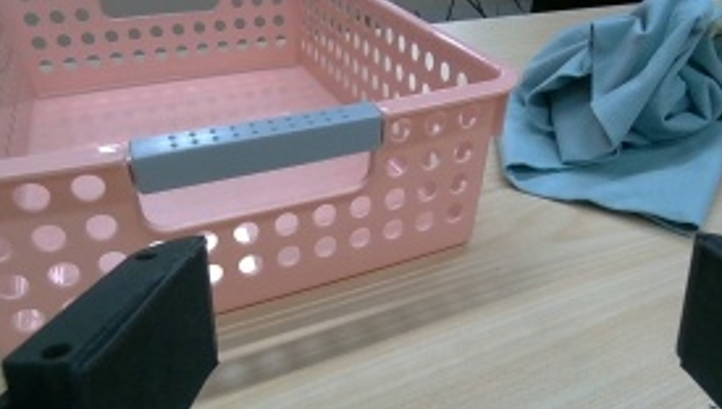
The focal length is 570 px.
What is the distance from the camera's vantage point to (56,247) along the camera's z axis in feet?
0.606

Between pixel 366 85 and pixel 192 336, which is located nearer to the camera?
pixel 192 336

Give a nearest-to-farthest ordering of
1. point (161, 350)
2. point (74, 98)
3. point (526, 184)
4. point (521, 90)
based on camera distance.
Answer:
point (161, 350)
point (526, 184)
point (521, 90)
point (74, 98)

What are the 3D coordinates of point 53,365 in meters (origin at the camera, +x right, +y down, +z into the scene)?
(-0.032, 0.017, 0.062)

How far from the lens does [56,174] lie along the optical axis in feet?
0.535

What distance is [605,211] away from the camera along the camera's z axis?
0.947 ft

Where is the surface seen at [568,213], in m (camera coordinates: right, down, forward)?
(0.107, 0.005, 0.286)

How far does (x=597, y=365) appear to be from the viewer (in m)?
0.203

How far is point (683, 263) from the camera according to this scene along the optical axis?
0.251m

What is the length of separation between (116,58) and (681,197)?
1.244 feet

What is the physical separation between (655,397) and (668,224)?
114mm

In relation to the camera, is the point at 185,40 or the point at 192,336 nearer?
the point at 192,336

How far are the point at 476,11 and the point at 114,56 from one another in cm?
164.9

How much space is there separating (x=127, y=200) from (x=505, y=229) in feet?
0.560

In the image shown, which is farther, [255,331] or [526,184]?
[526,184]

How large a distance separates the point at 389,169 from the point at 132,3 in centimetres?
28.5

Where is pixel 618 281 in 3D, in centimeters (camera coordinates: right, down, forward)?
(11.3, 3.4, 24.1)

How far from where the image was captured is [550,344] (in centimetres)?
21.1

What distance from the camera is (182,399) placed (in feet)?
0.283

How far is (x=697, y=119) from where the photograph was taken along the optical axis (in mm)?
313

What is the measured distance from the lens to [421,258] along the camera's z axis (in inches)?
10.10

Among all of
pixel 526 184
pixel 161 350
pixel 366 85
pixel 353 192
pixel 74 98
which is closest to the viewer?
pixel 161 350

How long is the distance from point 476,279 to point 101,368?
196mm
